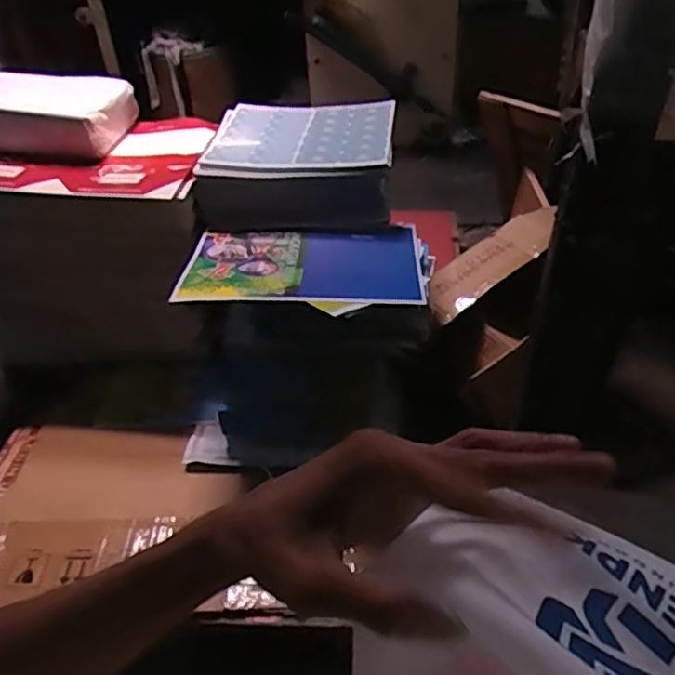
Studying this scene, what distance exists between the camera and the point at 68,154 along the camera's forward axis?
144.8 centimetres

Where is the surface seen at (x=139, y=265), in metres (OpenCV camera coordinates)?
(-0.470, -0.171, 1.486)

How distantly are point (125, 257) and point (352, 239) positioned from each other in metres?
0.55

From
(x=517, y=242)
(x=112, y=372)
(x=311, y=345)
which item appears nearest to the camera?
(x=311, y=345)

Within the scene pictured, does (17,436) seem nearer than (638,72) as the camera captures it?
No

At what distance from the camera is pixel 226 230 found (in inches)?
54.39

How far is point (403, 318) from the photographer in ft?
3.79

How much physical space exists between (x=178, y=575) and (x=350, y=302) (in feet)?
2.65

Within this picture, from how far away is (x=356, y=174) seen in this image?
131.2 cm

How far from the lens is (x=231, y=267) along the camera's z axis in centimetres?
125.0

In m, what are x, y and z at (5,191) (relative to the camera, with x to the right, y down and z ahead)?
(-0.745, -0.328, 1.401)

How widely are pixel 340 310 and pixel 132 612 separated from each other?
81.5 centimetres

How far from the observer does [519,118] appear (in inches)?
67.54

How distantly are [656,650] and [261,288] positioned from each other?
943 millimetres

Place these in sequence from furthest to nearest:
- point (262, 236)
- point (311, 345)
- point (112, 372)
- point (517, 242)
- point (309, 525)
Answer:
1. point (112, 372)
2. point (517, 242)
3. point (262, 236)
4. point (311, 345)
5. point (309, 525)

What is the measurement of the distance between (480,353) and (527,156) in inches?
27.46

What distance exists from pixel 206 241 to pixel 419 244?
45.1cm

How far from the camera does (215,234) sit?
1345 mm

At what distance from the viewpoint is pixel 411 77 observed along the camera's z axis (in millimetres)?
2698

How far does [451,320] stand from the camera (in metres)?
1.46

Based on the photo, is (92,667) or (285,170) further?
(285,170)

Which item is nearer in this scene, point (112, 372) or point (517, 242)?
point (517, 242)

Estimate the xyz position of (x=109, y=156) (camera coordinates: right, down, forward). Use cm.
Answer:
(-51.2, -40.5, 140.2)
